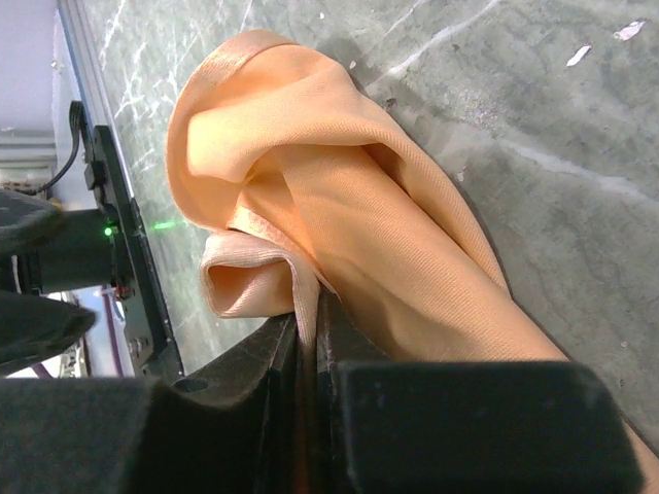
**Question:** What's the z-distance of point (484, 352) from the camera, in cm? Answer in a sentence.
**Answer:** It's roughly 9.7cm from the lens.

**Question:** Taking depth into account, what's the distance between point (422, 32) and point (293, 278), in cm? Tell me briefly.
**Answer:** Close to 7.1cm.

**Question:** Identify whichever of point (127, 396) and point (293, 278) lies farther from the camera. Tell me briefly.
**Answer:** point (293, 278)

